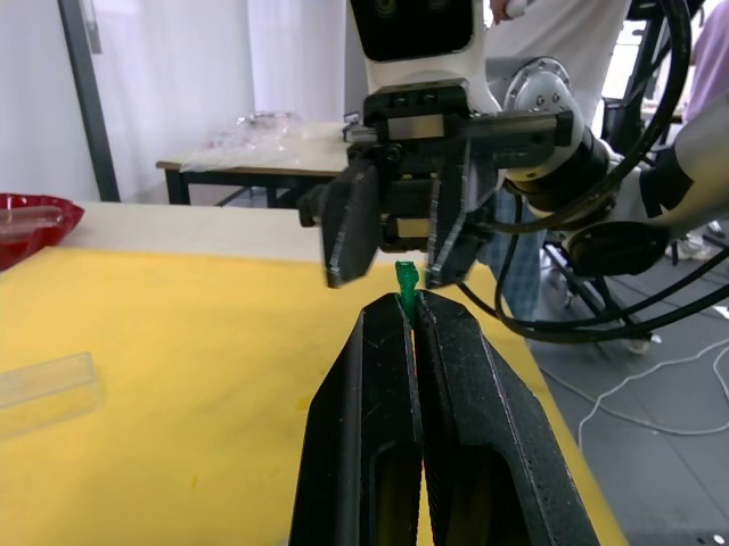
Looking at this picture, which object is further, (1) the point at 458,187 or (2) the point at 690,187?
(2) the point at 690,187

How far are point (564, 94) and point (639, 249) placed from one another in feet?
0.41

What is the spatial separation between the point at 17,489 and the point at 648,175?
41.2 cm

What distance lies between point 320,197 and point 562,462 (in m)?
0.11

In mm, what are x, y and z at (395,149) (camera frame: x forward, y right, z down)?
(167, 12, -43)

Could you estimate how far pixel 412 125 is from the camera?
0.17 meters

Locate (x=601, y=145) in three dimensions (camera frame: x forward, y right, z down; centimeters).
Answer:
(29.0, 15.6, -7.8)

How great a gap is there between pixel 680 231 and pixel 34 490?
1.349 ft

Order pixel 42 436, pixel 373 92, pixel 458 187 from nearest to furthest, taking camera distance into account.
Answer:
1. pixel 458 187
2. pixel 373 92
3. pixel 42 436

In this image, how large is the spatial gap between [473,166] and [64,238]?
0.66 m

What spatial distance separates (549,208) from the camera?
0.30 metres

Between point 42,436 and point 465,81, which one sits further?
point 42,436

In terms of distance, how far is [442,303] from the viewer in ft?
0.29

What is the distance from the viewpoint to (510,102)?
24.4 cm

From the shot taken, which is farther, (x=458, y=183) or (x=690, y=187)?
(x=690, y=187)

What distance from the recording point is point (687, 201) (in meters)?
0.27

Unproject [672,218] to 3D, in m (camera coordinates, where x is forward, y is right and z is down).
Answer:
(0.282, 0.198, -0.028)

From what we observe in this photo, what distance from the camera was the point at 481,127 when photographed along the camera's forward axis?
0.16 meters

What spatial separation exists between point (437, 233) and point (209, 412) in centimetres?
22.9

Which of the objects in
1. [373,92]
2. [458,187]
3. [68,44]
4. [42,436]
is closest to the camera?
[458,187]

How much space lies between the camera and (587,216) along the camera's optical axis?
0.983 feet

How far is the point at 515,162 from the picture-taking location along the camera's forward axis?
15.6cm

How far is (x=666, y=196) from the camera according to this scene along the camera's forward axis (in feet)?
0.92
